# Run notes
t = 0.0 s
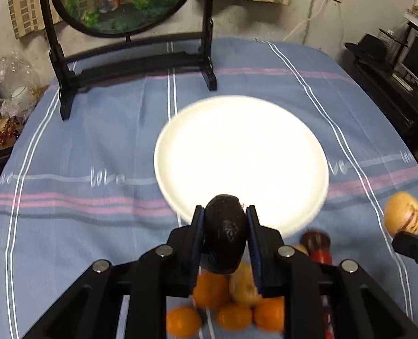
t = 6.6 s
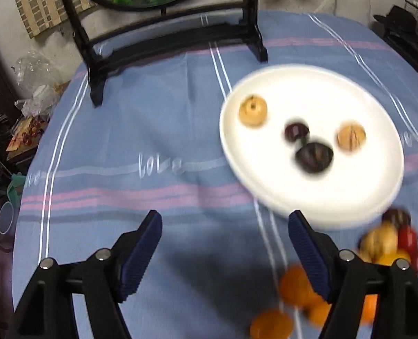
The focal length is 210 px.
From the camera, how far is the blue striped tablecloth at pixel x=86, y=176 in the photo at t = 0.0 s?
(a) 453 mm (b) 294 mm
b

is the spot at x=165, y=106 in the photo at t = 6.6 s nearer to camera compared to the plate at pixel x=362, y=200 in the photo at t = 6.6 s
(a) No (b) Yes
a

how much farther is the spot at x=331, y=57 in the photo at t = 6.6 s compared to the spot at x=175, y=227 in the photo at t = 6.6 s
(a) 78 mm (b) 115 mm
b

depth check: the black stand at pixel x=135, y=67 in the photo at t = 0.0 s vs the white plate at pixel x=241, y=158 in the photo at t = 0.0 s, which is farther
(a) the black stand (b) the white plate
a

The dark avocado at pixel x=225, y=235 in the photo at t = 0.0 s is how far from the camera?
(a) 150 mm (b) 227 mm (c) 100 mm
c

